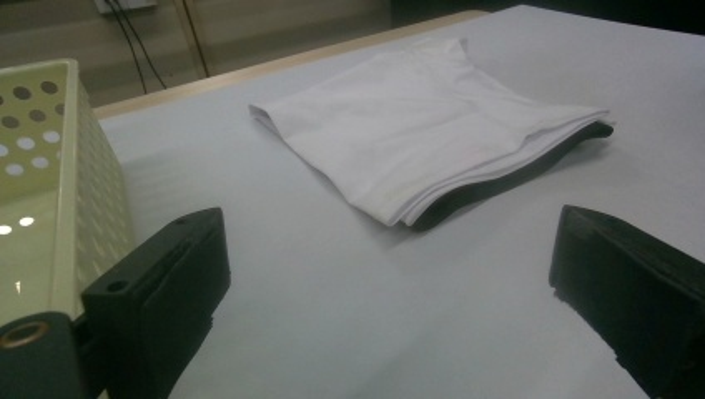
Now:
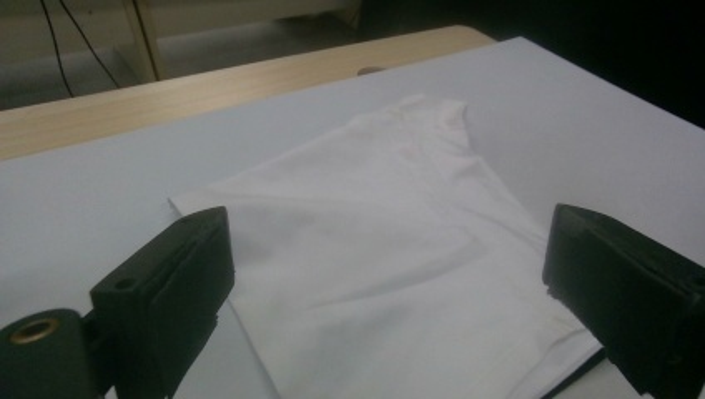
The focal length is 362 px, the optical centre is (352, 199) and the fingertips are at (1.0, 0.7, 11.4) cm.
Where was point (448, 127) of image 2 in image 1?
[449, 52]
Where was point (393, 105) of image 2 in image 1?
[406, 46]
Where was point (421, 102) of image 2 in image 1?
[428, 42]
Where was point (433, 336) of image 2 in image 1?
[436, 148]
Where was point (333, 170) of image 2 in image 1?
[363, 84]
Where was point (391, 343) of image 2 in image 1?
[407, 154]
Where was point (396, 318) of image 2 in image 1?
[411, 144]
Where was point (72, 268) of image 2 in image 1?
[187, 149]
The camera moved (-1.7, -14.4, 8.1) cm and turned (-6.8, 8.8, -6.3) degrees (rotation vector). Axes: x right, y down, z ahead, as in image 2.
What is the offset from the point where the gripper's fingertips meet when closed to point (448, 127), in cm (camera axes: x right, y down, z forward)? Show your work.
Same point in image 1: (449, 52)
Lens distortion: small
Corrected for the turn = (449, 52) rotated by (6.8, -8.8, 6.3) degrees = (413, 14)
Parallax in y = 14 - 127 = -113 px
Pixels from centre = 14 - 199 = -185 px
Depth = (focal length * move down - pixels from centre * move ahead) / parallax = (362 * (-14.4) - (-185) * 8.1) / (-113) = (-5212.8 - (-1498.5)) / (-113) = -3714.3 / (-113) = 32.9 cm
Right of the camera = (x - centre x) * depth / focal length = (448 - 352) * 32.9 / 362 = 8.7 cm
Down from the camera = (y - centre y) * depth / focal length = (127 - 199) * 32.9 / 362 = -6.5 cm
Offset = (right, down, depth) - fingertips = (8.7, -6.5, 32.9) - (1.0, 0.7, 11.4) = (7.7, -7.2, 21.5) cm
Would the fingertips close on that exact spot? no
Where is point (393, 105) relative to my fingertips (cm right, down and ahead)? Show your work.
Same point in image 1: (406, 46)
Lens distortion: small
Corrected for the turn = (406, 46) rotated by (6.8, -8.8, 6.3) degrees = (371, 0)
Parallax in y = 0 - 105 = -105 px
Pixels from centre = 0 - 199 = -199 px
Depth = (focal length * move down - pixels from centre * move ahead) / parallax = (362 * (-14.4) - (-199) * 8.1) / (-105) = (-5212.8 - (-1611.9)) / (-105) = -3600.9 / (-105) = 34.3 cm
Right of the camera = (x - centre x) * depth / focal length = (393 - 352) * 34.3 / 362 = 3.9 cm
Down from the camera = (y - centre y) * depth / focal length = (105 - 199) * 34.3 / 362 = -8.9 cm
Offset = (right, down, depth) - fingertips = (3.9, -8.9, 34.3) - (1.0, 0.7, 11.4) = (2.9, -9.6, 22.9) cm
Would the fingertips close on that exact spot? no
